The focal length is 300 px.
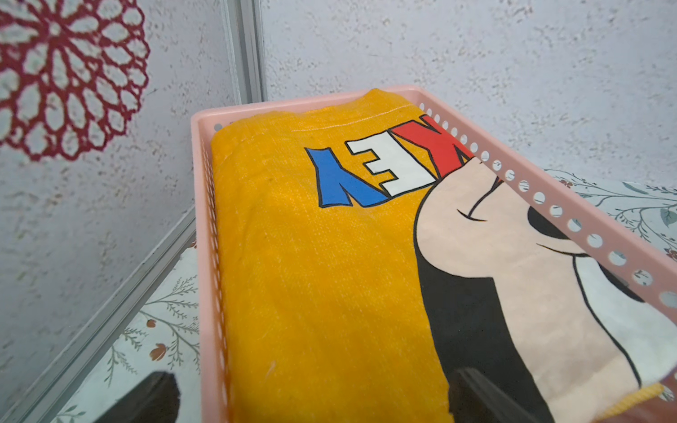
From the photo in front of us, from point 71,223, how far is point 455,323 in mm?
289

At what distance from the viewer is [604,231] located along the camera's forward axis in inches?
7.70

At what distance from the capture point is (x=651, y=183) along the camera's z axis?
0.386m

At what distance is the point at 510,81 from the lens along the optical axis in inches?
14.28

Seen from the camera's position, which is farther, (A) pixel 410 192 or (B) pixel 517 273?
(A) pixel 410 192

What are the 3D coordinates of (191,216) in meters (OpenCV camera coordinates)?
(-0.183, 0.006, 0.363)

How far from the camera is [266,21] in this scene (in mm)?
386

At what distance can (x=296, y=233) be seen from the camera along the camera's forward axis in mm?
172

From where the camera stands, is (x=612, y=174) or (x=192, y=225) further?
(x=612, y=174)

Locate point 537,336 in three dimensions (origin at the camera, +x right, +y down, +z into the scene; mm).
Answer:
(91, 54, 143)

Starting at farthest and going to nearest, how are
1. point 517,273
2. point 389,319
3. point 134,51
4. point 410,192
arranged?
1. point 134,51
2. point 410,192
3. point 517,273
4. point 389,319

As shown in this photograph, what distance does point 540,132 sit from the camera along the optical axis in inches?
15.23

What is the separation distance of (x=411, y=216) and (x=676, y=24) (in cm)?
33.3

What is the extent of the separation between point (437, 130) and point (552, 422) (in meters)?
0.202

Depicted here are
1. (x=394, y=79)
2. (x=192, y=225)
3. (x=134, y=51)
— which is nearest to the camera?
(x=134, y=51)

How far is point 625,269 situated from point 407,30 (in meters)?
0.297

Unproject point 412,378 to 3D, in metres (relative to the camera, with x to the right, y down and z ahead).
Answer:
(0.031, 0.066, 0.128)

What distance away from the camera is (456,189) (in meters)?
0.219

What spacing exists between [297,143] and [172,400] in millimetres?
189

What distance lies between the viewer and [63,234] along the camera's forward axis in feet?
0.749

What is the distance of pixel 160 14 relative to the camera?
0.928ft

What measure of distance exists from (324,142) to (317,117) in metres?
0.037

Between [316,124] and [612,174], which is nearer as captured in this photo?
[316,124]
